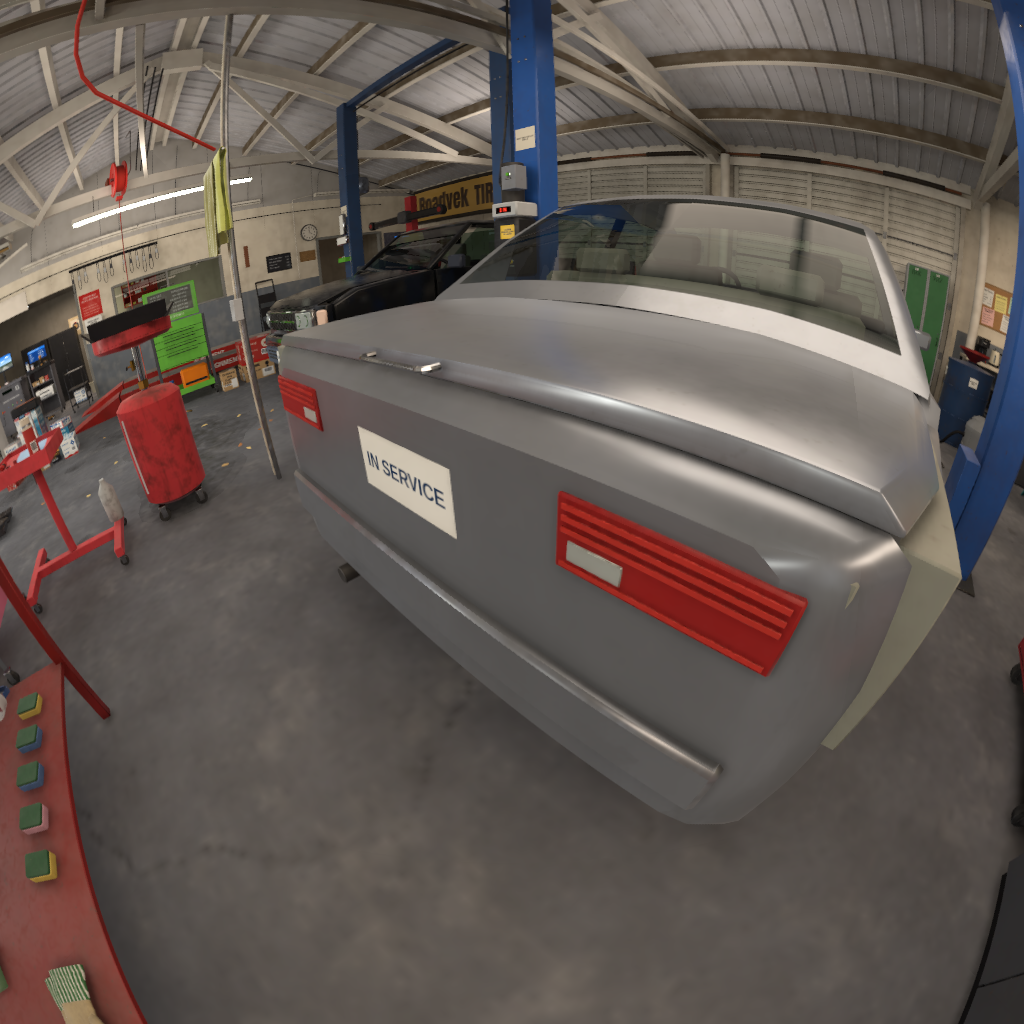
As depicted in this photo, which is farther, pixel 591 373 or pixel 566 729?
pixel 566 729

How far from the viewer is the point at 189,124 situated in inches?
176.13

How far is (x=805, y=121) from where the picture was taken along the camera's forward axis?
300.2 centimetres

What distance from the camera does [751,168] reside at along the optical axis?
14.737 feet

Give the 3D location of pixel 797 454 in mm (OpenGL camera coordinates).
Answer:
(256, 52, -343)

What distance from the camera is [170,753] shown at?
0.964 m

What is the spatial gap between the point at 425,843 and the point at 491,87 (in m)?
4.593

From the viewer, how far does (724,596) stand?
397mm

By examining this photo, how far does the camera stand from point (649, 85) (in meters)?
3.022

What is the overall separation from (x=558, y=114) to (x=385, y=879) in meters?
8.125

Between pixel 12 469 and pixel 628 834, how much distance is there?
9.259 ft

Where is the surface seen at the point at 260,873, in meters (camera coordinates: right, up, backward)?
(-0.624, -0.896, -0.723)

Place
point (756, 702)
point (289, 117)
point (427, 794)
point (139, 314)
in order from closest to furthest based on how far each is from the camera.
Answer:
point (756, 702), point (427, 794), point (139, 314), point (289, 117)

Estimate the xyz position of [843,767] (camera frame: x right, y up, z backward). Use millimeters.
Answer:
(961, -740, -892)

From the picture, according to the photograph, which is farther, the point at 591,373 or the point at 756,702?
the point at 591,373

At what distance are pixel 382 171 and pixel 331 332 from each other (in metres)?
10.664

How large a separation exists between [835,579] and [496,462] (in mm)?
421

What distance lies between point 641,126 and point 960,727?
761.1cm

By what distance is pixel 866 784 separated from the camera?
823 millimetres

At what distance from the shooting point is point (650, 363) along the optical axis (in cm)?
55.2

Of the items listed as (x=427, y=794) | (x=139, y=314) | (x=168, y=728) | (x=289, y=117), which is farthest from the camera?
(x=289, y=117)

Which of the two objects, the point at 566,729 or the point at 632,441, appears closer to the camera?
the point at 632,441

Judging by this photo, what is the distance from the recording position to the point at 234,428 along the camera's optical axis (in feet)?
10.995
